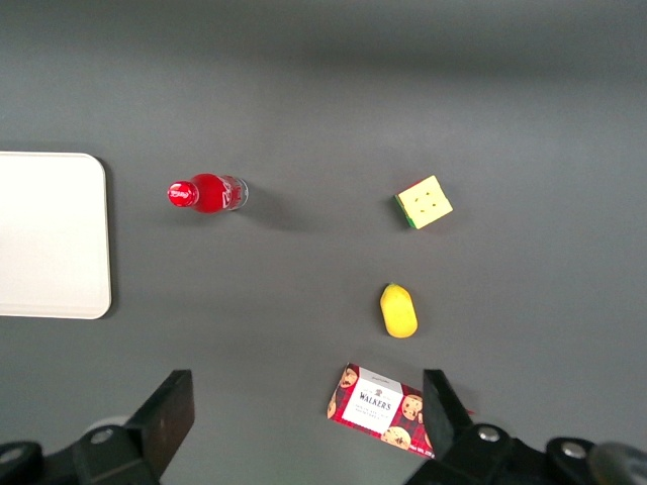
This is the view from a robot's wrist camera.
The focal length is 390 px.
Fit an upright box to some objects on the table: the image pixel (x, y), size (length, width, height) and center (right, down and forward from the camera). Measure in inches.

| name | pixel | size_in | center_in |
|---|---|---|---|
| red soda bottle | [203, 193] | [1.9, 1.7, 7.4] | [-5.3, -2.5, 19.9] |

